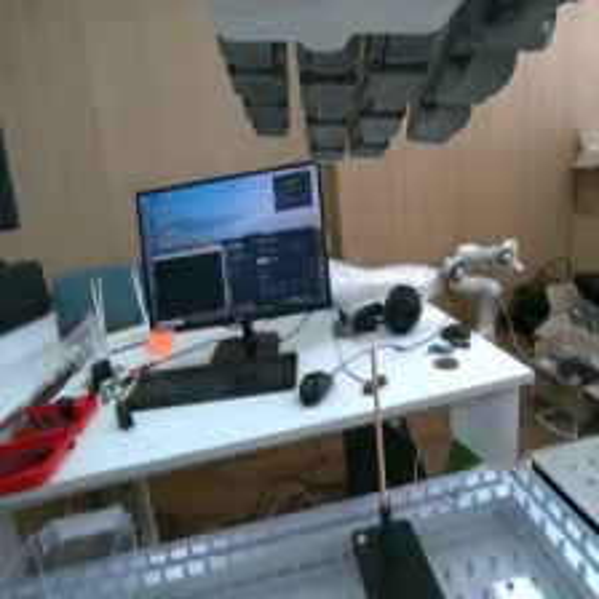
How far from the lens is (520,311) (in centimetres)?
286.9

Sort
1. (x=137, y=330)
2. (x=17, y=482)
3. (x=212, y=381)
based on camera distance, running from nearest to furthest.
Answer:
1. (x=17, y=482)
2. (x=212, y=381)
3. (x=137, y=330)

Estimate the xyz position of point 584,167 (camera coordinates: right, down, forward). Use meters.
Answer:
(2.104, -0.741, 2.721)

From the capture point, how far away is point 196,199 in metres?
1.056

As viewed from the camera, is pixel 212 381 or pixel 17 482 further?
pixel 212 381

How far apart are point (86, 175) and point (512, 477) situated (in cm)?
280.9

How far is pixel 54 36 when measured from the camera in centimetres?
235.8

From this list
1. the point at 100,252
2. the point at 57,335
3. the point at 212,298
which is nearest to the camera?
the point at 212,298

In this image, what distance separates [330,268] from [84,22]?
2331mm

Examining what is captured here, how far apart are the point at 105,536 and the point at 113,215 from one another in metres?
2.513

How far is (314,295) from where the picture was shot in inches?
41.37

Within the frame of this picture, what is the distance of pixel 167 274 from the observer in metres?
1.075

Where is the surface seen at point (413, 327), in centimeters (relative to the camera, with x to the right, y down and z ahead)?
(32.1, 6.5, 107.3)

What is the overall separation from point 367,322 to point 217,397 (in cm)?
46.3

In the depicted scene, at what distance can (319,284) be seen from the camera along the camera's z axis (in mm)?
1048

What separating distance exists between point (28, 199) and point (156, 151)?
2.973 feet

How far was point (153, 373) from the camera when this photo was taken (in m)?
1.040

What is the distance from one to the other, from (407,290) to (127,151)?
221.6cm

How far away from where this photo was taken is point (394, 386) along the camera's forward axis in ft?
2.688

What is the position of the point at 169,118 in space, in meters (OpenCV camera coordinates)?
(-0.915, -0.926, 2.498)

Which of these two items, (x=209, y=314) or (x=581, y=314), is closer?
(x=209, y=314)

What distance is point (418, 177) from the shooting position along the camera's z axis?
2.521m
